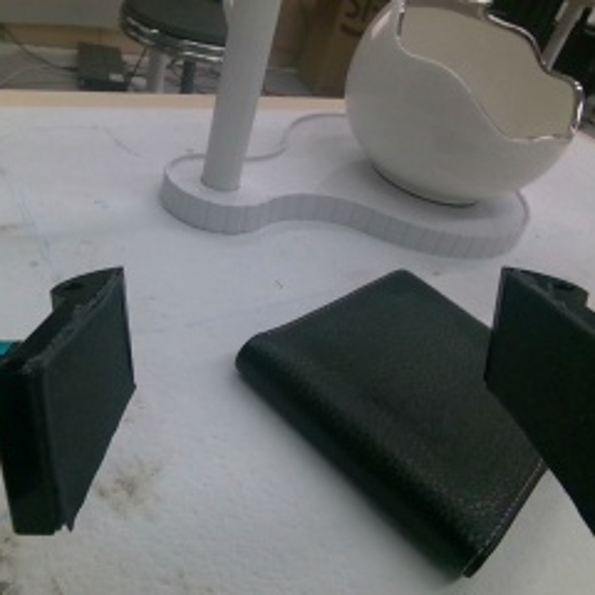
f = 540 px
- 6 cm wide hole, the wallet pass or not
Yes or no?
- no
